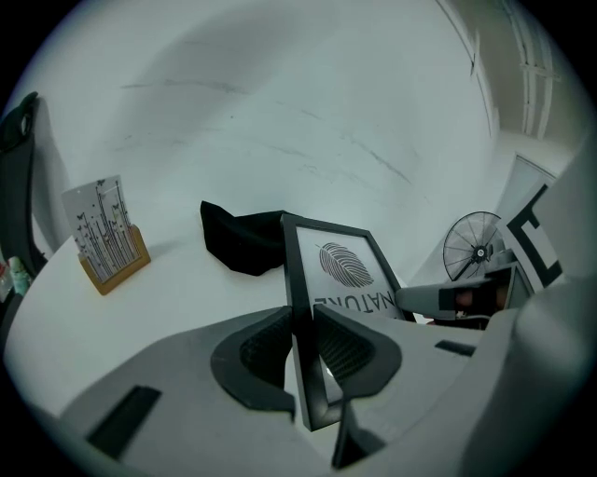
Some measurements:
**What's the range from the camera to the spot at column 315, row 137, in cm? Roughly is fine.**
About 33cm.

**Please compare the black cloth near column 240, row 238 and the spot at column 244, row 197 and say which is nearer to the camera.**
The black cloth near column 240, row 238.

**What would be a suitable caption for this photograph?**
Robot gripper at a framed leaf print

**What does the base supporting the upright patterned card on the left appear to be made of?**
Light brown wood

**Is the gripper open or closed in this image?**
The gripper is partly closed, with its jaws gripping the edge of a picture frame.

